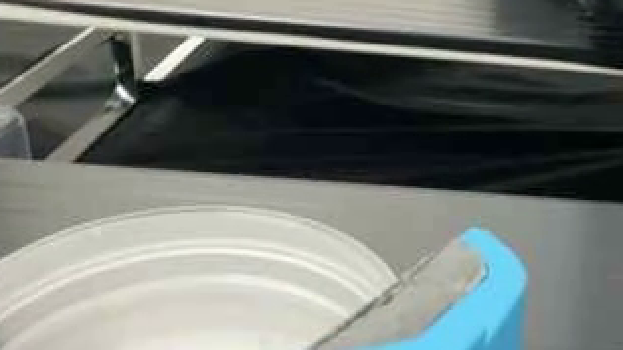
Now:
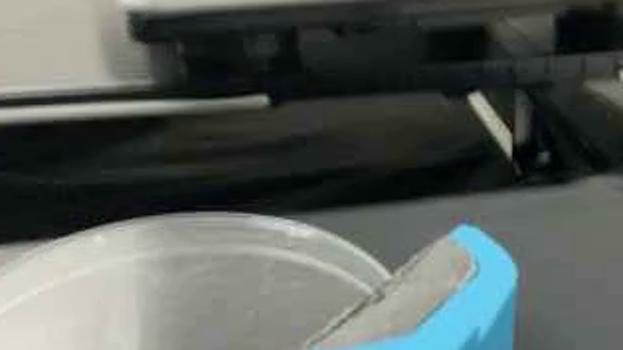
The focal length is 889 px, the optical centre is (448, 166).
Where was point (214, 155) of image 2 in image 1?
[517, 98]
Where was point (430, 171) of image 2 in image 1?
out of view
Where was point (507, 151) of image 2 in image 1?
out of view
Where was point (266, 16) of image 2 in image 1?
out of view
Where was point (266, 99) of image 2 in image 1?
out of view
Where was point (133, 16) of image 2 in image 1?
out of view
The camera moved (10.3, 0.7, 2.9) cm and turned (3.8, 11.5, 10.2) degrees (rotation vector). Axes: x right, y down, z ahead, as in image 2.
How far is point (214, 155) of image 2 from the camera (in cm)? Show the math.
In image 1: (517, 98)
Lens distortion: small
With the camera's turn undone = (517, 98) rotated by (-3.8, -11.5, -10.2) degrees = (331, 162)
Shift in x = 331 - 214 = 117 px
Pixels from centre = 331 - 448 = -117 px
Depth = (focal length * move right - pixels from centre * move ahead) / shift = (889 * 10.3 - (-117) * 2.9) / 117 = (9156.7 - (-339.3)) / 117 = 9496 / 117 = 81.2 cm
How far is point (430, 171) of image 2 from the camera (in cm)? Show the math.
In image 1: out of view, so can't triangulate
Estimated depth ~ 78.0 cm
